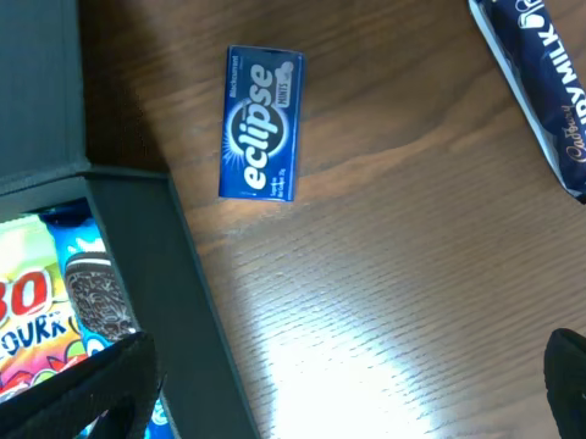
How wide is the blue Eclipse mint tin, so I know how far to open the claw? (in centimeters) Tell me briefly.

3.7 cm, roughly.

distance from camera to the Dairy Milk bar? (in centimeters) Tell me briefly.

21.0 cm or so.

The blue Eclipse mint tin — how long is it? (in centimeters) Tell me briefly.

7.7 cm end to end.

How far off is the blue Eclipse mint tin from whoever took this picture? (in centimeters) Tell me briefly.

Depth: 20.2 cm.

